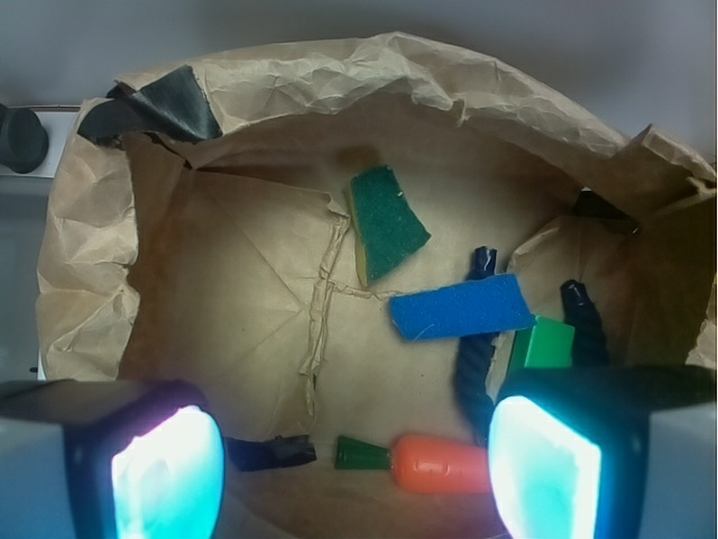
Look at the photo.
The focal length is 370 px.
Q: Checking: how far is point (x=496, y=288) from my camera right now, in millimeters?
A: 189 millimeters
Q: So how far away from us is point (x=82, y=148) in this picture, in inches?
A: 4.2 inches
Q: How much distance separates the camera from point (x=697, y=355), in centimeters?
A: 12.1 centimeters
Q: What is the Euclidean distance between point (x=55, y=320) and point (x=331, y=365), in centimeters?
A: 13.7 centimeters
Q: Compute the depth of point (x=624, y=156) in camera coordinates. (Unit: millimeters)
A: 124 millimeters
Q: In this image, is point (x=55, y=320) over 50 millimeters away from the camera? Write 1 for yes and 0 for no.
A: 1
